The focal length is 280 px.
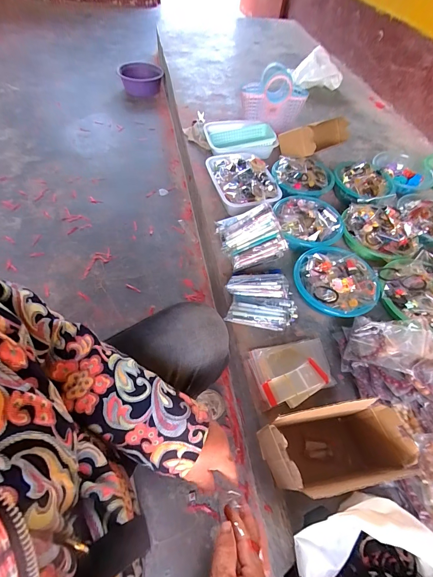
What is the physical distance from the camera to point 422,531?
40.6 centimetres

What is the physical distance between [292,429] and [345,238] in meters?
0.570

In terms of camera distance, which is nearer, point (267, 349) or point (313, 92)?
point (267, 349)

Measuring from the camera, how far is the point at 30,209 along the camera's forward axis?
4.002 ft

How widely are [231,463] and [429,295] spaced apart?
679 mm

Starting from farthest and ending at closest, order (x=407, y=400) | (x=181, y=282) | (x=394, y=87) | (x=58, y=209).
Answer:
(x=394, y=87), (x=58, y=209), (x=181, y=282), (x=407, y=400)

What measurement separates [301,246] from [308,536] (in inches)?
25.74

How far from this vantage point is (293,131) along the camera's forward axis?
100.3 centimetres

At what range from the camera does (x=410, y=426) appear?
1.941 feet

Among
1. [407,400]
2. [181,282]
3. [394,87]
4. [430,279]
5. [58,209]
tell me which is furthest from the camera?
[394,87]

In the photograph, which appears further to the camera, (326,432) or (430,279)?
(430,279)

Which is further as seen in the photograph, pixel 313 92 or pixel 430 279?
pixel 313 92

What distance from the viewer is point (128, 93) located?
177.2cm

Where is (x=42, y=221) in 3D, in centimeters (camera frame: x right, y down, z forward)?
(-72.1, -27.9, 117.9)

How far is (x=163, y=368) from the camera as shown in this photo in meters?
0.422

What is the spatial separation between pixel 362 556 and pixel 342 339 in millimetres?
410

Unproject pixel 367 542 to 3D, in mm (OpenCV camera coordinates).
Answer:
(265, 446, 500)

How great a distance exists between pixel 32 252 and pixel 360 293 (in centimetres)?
114.1

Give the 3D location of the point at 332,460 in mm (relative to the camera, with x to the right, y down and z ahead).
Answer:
(241, 358, 592)

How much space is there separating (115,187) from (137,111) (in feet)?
2.187

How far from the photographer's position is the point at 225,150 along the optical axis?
3.561 feet

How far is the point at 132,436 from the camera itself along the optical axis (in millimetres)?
320

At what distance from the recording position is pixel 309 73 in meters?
1.430
